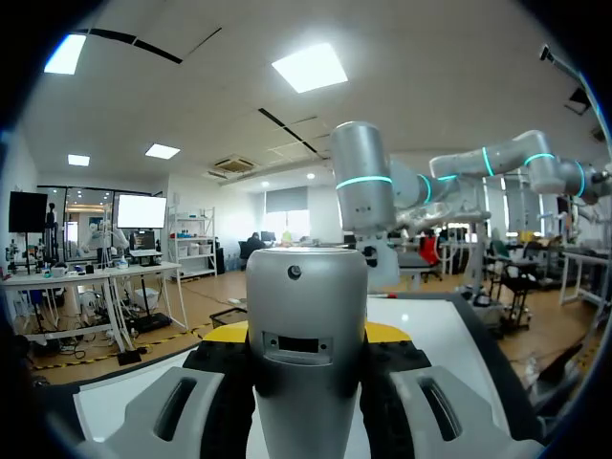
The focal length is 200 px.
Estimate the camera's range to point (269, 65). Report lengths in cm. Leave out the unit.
143
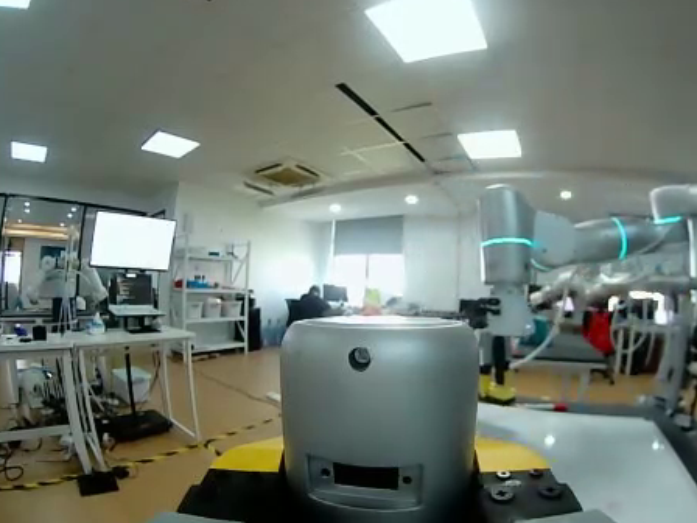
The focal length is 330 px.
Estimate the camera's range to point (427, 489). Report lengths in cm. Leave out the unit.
6
